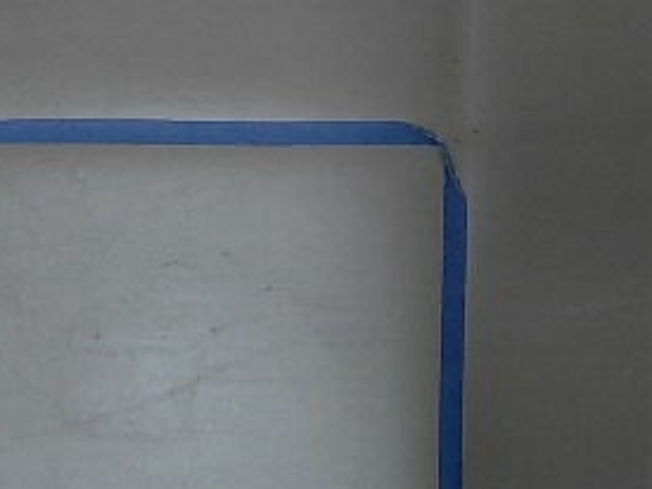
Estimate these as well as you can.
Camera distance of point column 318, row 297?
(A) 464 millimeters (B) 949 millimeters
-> (A)
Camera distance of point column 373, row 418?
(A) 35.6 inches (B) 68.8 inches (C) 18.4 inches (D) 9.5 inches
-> (C)
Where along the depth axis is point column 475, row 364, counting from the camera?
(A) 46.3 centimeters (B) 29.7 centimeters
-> (A)
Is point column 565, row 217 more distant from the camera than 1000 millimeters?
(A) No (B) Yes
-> (A)
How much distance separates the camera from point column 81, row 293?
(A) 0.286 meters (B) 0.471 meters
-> (B)
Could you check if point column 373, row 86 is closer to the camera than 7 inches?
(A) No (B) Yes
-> (A)
